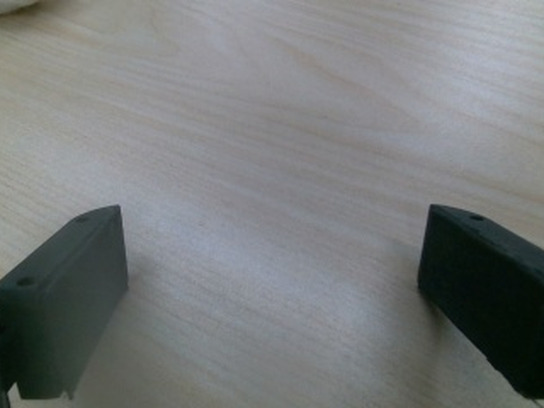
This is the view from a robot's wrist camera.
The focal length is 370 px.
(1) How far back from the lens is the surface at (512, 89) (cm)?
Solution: 16.2cm
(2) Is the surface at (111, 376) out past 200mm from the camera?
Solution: no
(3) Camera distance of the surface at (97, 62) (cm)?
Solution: 15.5cm
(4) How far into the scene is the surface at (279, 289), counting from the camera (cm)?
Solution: 11.5cm
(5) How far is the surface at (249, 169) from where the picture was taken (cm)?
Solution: 13.5cm
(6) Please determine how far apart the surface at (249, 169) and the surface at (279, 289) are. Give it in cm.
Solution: 4.5cm
